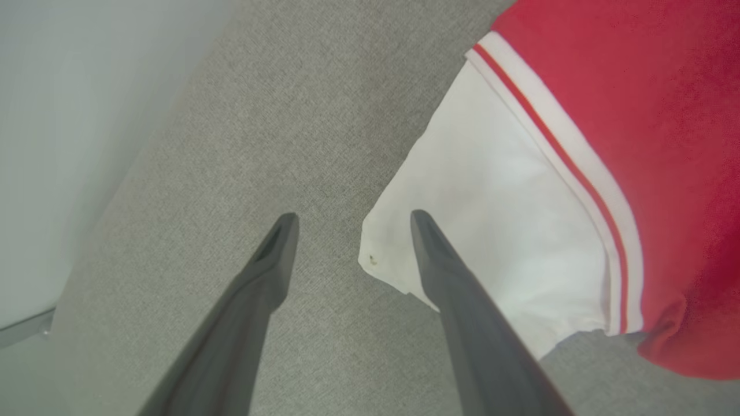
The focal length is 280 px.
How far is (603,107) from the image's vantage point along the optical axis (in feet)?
0.431

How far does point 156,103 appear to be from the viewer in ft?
1.185

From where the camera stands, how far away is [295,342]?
195 millimetres

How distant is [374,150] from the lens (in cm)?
17.0

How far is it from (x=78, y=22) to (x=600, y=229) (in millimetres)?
427

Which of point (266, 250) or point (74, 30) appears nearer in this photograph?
point (266, 250)

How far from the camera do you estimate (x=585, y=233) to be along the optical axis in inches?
5.39

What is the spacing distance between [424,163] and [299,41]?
0.377 feet

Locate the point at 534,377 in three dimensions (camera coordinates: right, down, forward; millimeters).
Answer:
(31, 33, 51)

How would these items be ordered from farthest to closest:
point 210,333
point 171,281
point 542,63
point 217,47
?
point 171,281
point 217,47
point 542,63
point 210,333

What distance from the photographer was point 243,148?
200mm

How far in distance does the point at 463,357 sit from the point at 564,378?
0.144 metres

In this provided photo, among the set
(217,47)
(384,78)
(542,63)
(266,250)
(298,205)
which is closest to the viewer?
(266,250)

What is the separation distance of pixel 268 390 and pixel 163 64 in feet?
1.212

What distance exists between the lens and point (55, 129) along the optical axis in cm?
29.3

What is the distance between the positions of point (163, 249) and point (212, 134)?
0.350ft

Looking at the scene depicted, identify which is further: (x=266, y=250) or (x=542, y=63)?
(x=542, y=63)

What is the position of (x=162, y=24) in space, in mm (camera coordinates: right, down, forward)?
(-222, -188, 295)

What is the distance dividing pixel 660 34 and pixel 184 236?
1.035ft

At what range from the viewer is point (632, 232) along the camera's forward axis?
0.422ft

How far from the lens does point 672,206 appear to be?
0.404ft

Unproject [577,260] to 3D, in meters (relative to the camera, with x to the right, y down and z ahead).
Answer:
(0.103, 0.030, 0.136)

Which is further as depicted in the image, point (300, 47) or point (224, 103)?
point (224, 103)
